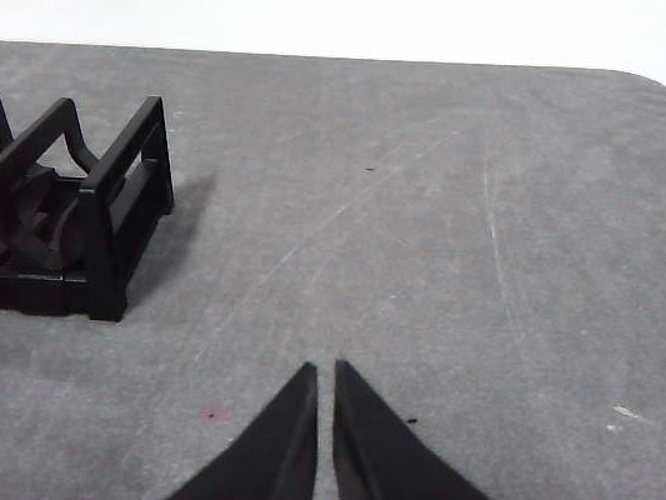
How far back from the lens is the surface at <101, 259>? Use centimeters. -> 27.3 cm, roughly.
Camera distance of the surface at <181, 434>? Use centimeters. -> Estimated at 24.1 cm.
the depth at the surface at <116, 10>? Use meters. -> Maybe 0.652 m.
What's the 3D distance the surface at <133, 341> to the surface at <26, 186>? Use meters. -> Around 0.106 m, point to point.
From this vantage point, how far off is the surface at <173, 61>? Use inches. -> The camera is 25.0 in from the surface at <173, 61>.
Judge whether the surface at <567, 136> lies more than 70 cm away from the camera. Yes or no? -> no
